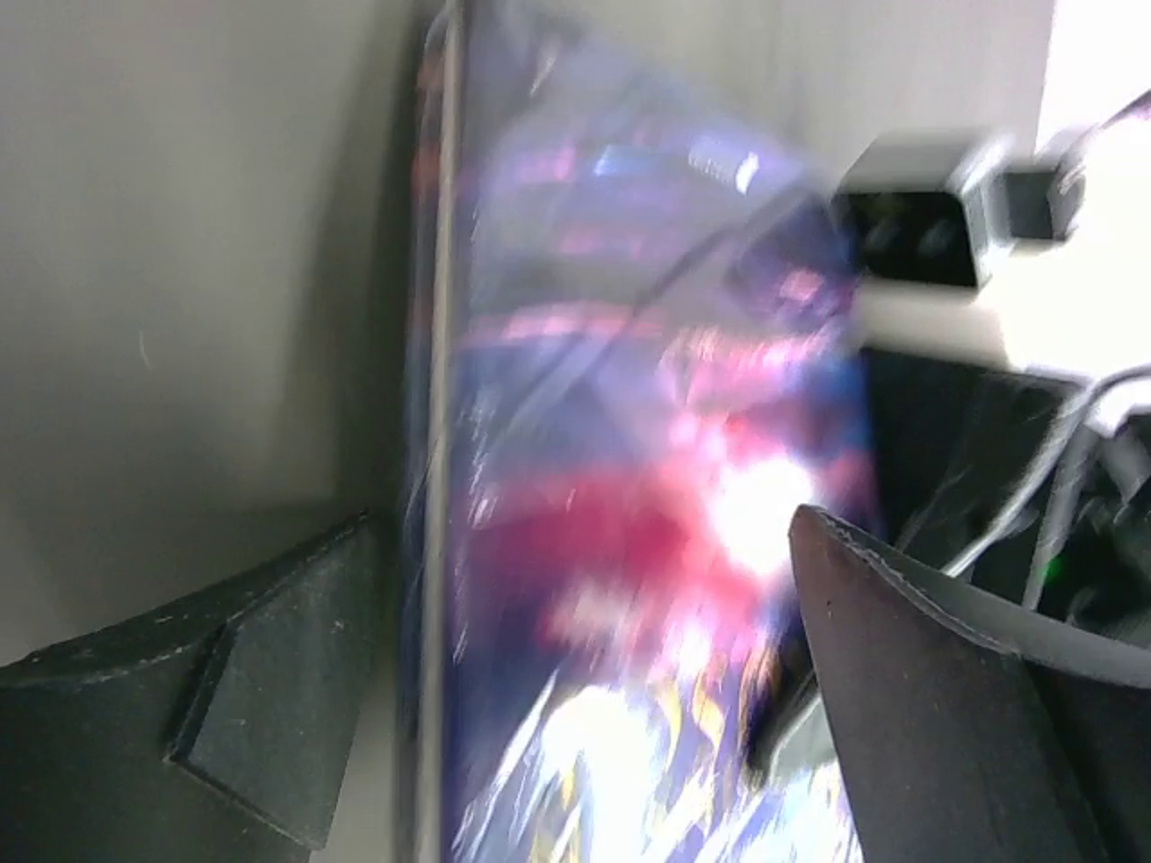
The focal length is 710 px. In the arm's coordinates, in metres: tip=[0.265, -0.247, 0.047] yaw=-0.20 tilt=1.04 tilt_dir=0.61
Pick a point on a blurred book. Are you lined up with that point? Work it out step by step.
Blurred book: at (630, 468)
Going straight down, the gripper lands at: (589, 523)
Error right in the picture ≈ 0.006 m
Error up in the picture ≈ 0.012 m
Picture right, in the arm's axes = (cos(yaw), sin(yaw)) = (cos(-0.20), sin(-0.20)) = (0.980, -0.199)
Picture up, in the arm's axes = (-sin(yaw), cos(yaw)) = (0.199, 0.980)
Move = error right * picture right + error up * picture up = 0.006 * (0.980, -0.199) + 0.012 * (0.199, 0.980) = (0.008, 0.011) m
Goal = tip + move = (0.265, -0.247) + (0.008, 0.011) = (0.273, -0.236) m
Distance to move = sqrt(0.008^2 + 0.011^2) = 0.014 m
Lined up (within 0.02 m)? 0.014 < 0.02, so yes
